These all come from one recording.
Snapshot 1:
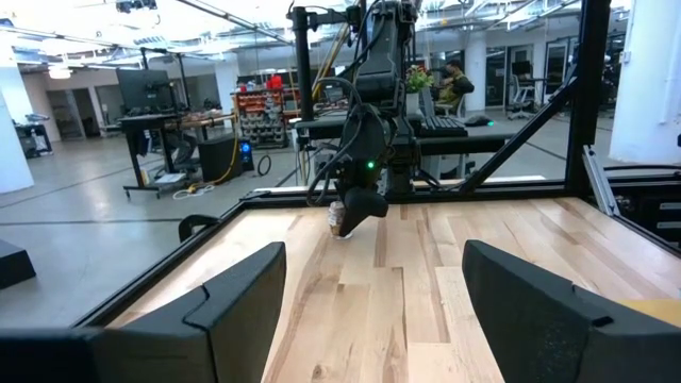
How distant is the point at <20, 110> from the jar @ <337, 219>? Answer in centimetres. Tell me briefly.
About 684.4 centimetres.
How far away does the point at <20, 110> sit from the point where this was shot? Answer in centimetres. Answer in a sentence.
That's 519.0 centimetres.
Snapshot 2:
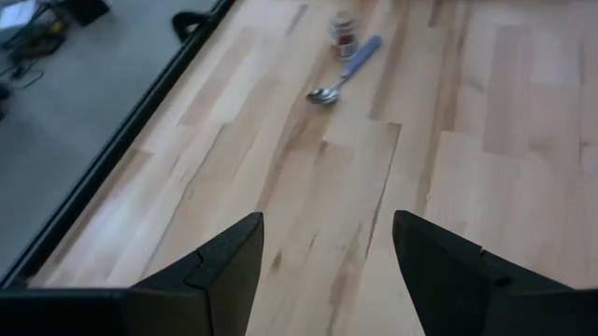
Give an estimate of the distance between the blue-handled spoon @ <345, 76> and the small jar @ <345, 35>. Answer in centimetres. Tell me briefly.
roughly 5.4 centimetres
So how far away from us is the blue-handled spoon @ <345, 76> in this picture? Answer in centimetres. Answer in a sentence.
I'd estimate 42.2 centimetres.
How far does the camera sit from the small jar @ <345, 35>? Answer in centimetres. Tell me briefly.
Depth: 41.2 centimetres.
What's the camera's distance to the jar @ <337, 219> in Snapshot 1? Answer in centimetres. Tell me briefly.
Somewhere near 60.5 centimetres.
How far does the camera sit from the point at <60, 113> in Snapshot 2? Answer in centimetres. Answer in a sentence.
It's roughly 216.2 centimetres from the lens.
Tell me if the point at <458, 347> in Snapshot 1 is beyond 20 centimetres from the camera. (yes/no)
Yes
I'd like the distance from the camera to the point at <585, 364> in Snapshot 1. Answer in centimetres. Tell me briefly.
About 6.0 centimetres from the camera.
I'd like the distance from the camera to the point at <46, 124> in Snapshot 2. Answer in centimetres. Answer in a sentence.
The depth is 213.3 centimetres.
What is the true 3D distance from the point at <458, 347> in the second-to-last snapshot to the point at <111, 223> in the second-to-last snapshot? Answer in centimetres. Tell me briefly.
Around 417.2 centimetres, point to point.
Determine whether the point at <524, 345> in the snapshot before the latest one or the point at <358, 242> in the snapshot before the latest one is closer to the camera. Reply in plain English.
the point at <524, 345> in the snapshot before the latest one
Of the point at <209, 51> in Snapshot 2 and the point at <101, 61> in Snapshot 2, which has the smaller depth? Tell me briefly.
Going with the point at <209, 51> in Snapshot 2.
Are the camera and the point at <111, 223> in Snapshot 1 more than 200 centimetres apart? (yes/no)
Yes
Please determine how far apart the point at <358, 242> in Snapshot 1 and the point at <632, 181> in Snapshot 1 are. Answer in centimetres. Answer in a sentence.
I'd say 59.8 centimetres.
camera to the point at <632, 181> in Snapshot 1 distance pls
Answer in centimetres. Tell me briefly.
About 70.9 centimetres from the camera.
